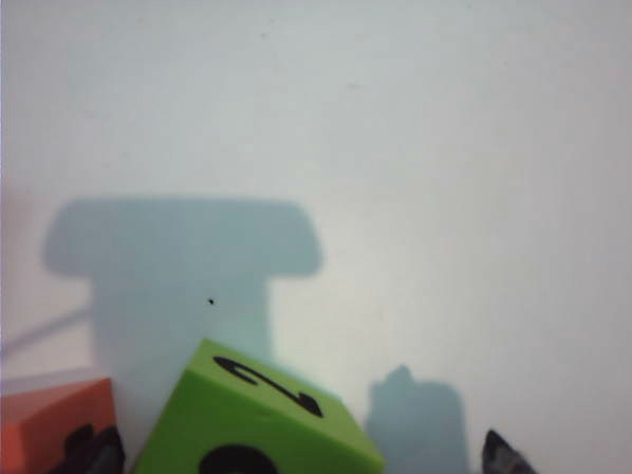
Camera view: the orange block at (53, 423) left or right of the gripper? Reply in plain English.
The orange block at (53, 423) is positioned to the gripper's left.
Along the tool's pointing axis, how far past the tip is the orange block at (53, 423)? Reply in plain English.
For the fingertips to be even with the orange block at (53, 423), the arm must advance 13 mm.
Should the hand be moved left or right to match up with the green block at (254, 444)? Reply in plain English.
In the photo, the green block at (254, 444) is found to the left of the gripper.
